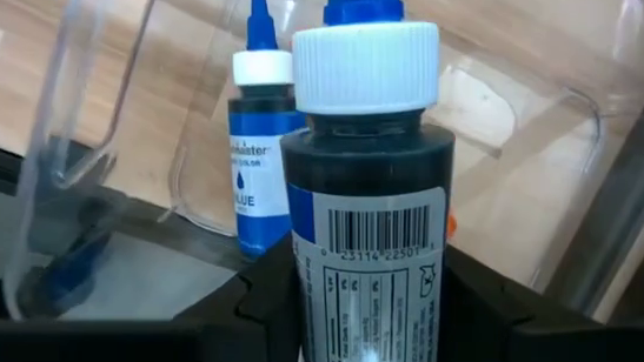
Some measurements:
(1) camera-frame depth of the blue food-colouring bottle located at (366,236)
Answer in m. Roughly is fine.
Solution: ~0.07m
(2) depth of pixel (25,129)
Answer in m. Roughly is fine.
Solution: ~0.19m
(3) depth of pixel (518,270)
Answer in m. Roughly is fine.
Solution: ~0.24m
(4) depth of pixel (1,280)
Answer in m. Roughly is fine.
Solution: ~0.20m
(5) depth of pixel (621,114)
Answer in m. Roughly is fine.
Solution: ~0.23m
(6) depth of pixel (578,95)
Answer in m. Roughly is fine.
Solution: ~0.23m
